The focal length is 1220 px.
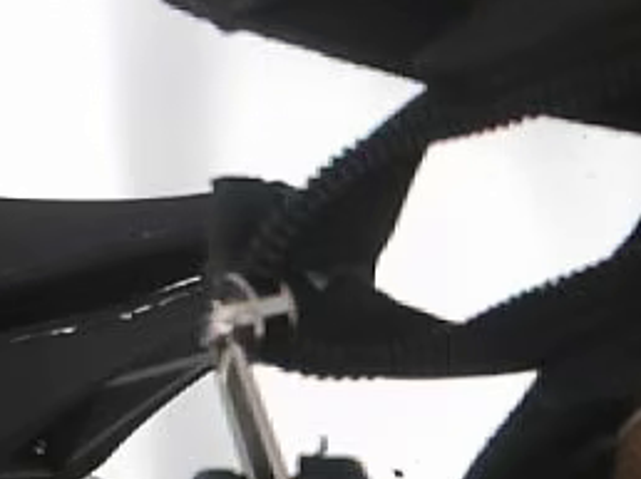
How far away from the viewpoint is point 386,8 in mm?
154

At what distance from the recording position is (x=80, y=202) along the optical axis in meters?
0.209

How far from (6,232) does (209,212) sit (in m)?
0.038

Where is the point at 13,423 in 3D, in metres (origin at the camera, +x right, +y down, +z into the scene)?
(-0.050, 0.030, 0.196)

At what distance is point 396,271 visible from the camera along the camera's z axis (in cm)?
44.1

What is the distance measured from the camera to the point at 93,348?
0.197m

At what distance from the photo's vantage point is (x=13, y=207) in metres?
0.211

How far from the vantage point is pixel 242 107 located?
0.470 meters

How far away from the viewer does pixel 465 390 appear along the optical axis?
43.9 cm

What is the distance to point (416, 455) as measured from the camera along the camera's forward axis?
466mm

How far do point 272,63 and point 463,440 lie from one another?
156 mm

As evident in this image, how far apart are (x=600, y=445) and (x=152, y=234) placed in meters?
0.090

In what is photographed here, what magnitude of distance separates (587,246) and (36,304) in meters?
0.222

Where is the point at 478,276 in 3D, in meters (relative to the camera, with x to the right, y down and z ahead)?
(0.054, 0.013, 0.416)

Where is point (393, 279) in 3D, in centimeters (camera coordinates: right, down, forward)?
(2.7, 1.5, 44.3)

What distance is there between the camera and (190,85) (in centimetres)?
48.6
